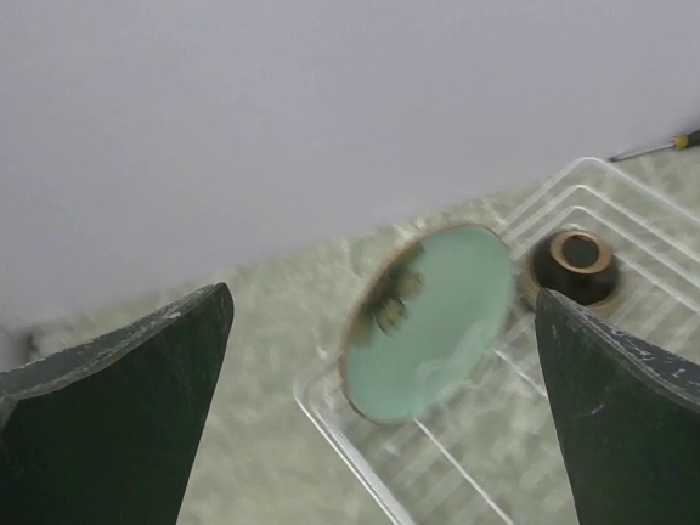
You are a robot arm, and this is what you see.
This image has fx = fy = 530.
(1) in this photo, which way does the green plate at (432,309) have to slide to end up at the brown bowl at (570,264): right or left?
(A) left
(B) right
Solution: (B) right
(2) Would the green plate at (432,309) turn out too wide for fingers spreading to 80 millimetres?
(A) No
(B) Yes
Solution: (B) Yes
